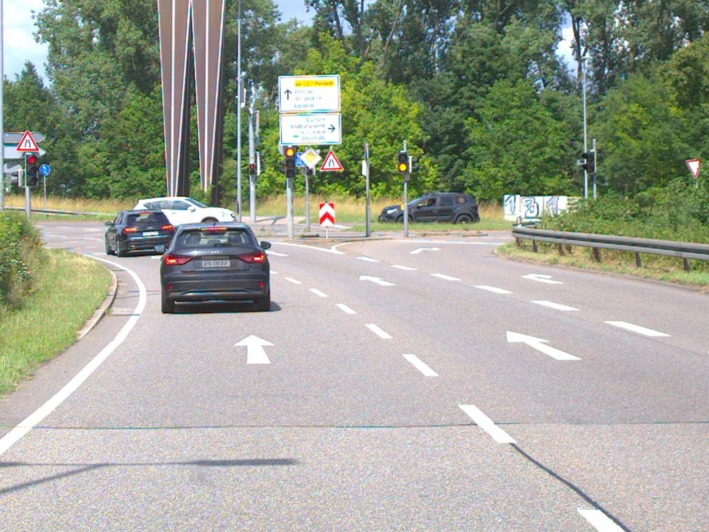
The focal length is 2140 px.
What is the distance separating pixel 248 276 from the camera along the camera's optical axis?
32.5 m

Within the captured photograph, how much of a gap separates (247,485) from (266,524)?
1.52 metres

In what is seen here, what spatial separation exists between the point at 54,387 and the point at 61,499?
25.3 feet

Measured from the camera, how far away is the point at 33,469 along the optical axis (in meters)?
13.1

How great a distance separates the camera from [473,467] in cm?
1324

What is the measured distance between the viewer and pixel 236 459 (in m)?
13.6

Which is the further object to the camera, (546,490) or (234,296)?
(234,296)

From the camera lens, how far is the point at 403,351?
939 inches

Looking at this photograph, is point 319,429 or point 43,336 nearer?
point 319,429

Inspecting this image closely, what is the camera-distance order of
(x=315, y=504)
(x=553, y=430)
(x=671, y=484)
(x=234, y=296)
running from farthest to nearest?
(x=234, y=296) > (x=553, y=430) > (x=671, y=484) > (x=315, y=504)

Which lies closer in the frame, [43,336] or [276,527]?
[276,527]

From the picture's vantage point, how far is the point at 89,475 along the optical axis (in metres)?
12.7

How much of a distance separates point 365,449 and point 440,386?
16.3 feet

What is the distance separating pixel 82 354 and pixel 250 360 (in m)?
2.21

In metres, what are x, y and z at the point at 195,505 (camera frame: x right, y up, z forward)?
(-0.85, -1.27, 11.43)

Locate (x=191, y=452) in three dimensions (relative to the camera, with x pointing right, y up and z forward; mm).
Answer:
(-1074, -1219, 14061)

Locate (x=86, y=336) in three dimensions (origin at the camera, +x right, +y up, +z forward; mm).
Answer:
(-3267, -851, 26015)

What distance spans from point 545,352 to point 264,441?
9136mm

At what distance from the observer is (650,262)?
48.1 meters

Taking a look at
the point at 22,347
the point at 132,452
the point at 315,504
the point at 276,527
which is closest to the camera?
the point at 276,527

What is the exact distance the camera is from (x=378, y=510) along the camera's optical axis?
11.3 meters

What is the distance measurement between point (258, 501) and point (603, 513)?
1.84m

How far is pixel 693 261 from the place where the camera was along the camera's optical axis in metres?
45.8
